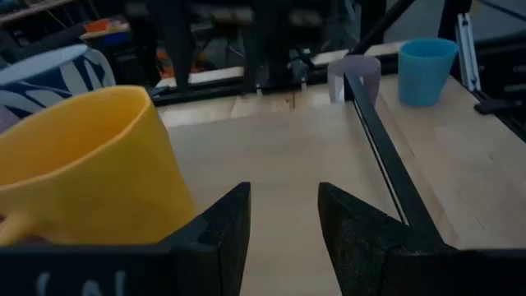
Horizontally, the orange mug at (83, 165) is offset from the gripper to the left.
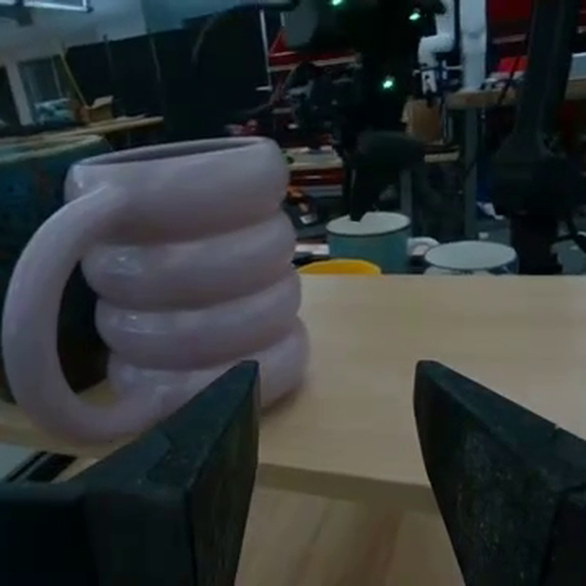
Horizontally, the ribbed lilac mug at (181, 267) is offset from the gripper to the left.
